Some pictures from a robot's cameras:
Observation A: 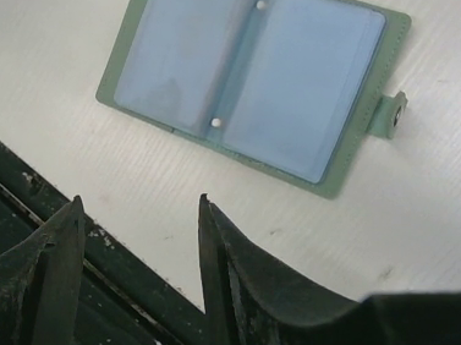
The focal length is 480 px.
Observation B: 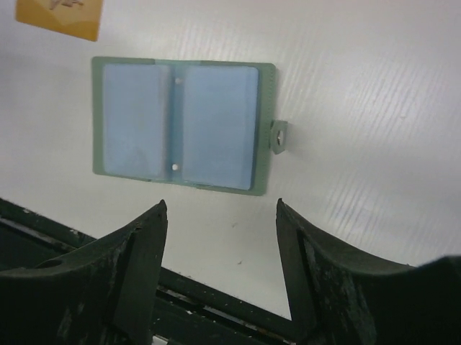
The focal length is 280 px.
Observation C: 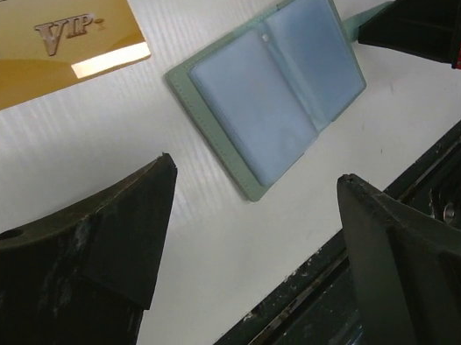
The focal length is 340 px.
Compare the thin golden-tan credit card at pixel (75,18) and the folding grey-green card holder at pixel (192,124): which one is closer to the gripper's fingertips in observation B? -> folding grey-green card holder
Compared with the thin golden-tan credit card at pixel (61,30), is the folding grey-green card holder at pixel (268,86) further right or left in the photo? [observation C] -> right
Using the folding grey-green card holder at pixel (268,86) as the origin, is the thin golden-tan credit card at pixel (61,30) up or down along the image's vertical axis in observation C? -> up
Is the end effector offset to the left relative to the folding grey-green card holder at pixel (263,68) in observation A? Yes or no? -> yes
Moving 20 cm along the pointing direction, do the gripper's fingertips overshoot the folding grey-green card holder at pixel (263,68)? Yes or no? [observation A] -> yes
